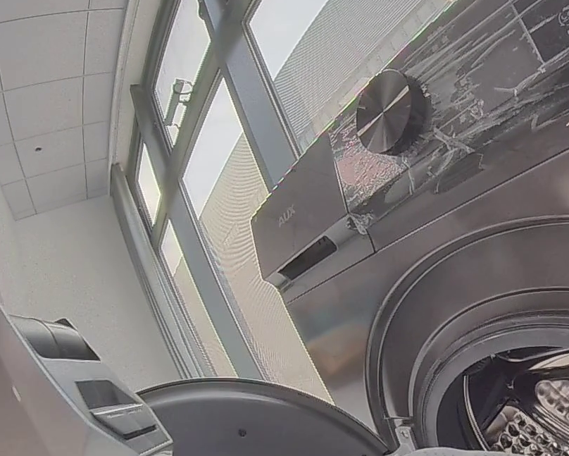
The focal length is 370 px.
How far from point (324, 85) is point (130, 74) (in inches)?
93.13

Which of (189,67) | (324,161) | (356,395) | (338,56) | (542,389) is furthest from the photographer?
(189,67)

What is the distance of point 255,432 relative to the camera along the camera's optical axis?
0.343 metres

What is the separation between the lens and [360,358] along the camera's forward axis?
1.220ft

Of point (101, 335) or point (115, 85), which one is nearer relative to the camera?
point (115, 85)

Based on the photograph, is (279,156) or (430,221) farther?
(279,156)

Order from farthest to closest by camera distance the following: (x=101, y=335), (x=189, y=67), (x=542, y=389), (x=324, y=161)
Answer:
(x=101, y=335) → (x=189, y=67) → (x=542, y=389) → (x=324, y=161)

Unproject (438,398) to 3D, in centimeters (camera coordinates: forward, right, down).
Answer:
(29.0, 13.3, 15.6)

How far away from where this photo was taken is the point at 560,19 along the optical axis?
0.144 meters

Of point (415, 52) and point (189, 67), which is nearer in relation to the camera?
point (415, 52)

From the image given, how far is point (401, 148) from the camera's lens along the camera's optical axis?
24.7 cm

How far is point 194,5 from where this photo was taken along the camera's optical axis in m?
2.127

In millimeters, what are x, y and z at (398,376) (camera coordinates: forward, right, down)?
(339, 109, 151)

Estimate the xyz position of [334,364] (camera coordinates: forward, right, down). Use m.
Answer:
(0.421, 0.054, 0.162)

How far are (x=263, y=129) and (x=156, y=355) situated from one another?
9.444 ft

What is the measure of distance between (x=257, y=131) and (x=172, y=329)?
264.1 cm

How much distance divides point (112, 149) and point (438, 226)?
4106 millimetres

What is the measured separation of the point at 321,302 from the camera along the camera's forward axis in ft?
1.325

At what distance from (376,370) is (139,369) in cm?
369.0

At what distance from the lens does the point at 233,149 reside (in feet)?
6.802

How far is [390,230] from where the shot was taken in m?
0.286

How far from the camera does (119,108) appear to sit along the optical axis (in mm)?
3359

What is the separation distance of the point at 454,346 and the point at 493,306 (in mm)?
54
